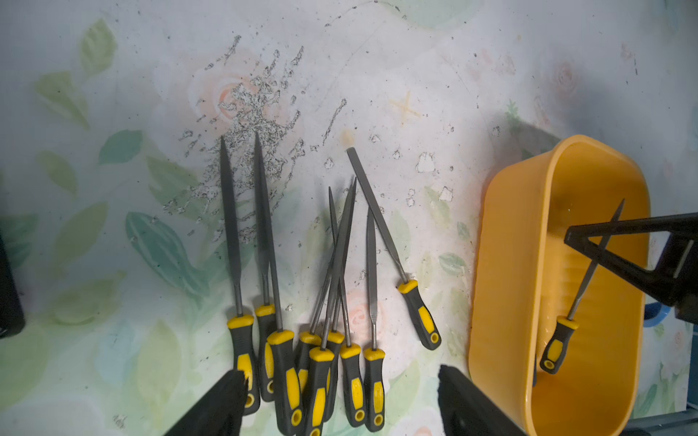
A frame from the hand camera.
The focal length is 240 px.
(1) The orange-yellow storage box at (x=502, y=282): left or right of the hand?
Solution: Right
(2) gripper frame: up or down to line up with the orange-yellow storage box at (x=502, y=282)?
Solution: Down
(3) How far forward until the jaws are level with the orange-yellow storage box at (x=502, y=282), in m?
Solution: About 0.105 metres
